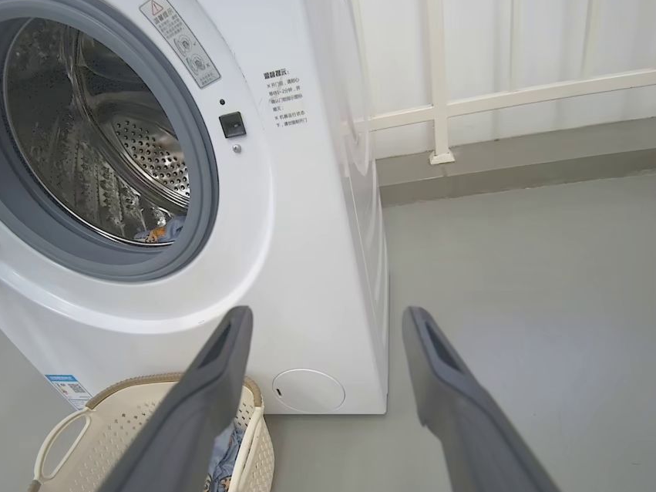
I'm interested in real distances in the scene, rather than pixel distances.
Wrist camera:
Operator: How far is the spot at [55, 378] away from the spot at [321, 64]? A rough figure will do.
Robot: about 645 mm
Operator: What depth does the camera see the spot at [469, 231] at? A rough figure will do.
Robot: about 957 mm
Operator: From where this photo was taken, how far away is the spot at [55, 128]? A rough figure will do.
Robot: about 529 mm
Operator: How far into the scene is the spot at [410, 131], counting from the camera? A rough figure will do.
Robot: about 1147 mm
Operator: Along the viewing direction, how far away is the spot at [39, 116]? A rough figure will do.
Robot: about 507 mm
